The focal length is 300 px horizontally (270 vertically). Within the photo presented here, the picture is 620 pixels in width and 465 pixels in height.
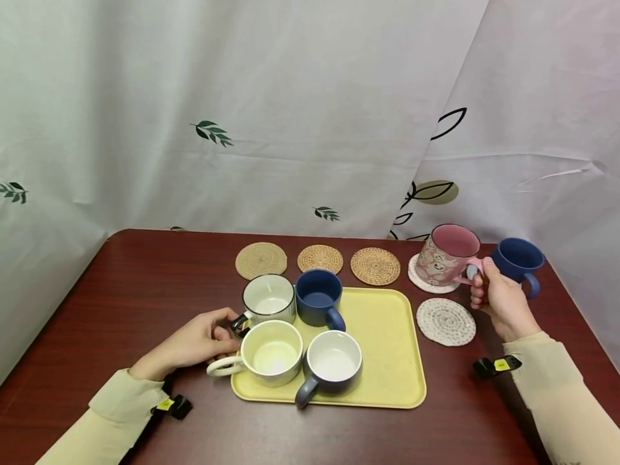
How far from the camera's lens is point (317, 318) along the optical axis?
537 mm

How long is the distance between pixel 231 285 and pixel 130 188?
0.938 feet

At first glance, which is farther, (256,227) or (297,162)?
(256,227)

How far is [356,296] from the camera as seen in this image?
581 millimetres

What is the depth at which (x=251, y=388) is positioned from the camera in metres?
0.464

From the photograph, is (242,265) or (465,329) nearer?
(465,329)

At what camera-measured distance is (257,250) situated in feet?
2.143

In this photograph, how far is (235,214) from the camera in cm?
64.4

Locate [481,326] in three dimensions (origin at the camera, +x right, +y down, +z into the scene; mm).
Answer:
(311, 188, 532)

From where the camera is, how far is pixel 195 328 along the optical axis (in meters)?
0.465

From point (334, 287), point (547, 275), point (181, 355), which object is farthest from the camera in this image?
point (547, 275)

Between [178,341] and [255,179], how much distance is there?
12.85 inches

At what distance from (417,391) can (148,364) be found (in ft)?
1.313

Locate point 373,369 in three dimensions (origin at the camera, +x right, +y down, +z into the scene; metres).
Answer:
(0.105, 0.250, 0.488)

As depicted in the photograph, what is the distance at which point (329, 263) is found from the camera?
2.097 feet

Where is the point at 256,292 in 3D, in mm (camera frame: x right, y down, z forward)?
(-88, 109, 492)

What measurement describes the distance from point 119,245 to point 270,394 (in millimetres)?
488

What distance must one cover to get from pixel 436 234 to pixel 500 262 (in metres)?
0.135

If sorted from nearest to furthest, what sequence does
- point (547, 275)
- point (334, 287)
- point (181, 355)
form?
point (181, 355), point (334, 287), point (547, 275)

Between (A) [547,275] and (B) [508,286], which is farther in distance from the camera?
(A) [547,275]

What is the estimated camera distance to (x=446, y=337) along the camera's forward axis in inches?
20.57

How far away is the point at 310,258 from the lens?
64.5 centimetres

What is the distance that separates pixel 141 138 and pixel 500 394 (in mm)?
730
